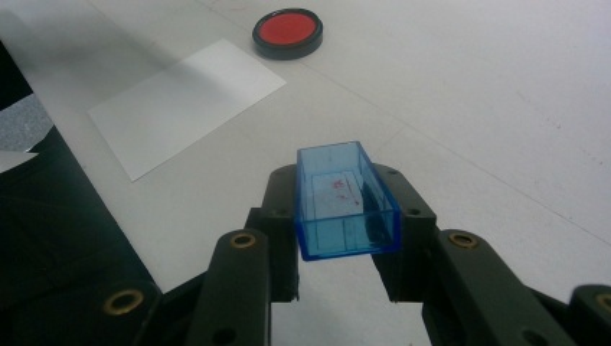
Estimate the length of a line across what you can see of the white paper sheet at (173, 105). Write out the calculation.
True span ≈ 14.6 cm
Edges: (109, 146), (249, 57)
Span in the image = √((249 − 109)² + (146 − 57)²) = 166 px
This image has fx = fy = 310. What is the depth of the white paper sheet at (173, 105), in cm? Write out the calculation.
Distance = focal length × true span ÷ span in the image = 310 × 14.6 ÷ 166 = 27.3 cm
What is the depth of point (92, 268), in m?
0.20
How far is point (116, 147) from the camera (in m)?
0.25
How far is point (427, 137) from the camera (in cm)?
23.0
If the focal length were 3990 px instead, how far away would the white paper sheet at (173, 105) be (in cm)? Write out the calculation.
Distance = focal length × true span ÷ span in the image = 3990 × 14.6 ÷ 166 = 350.9 cm
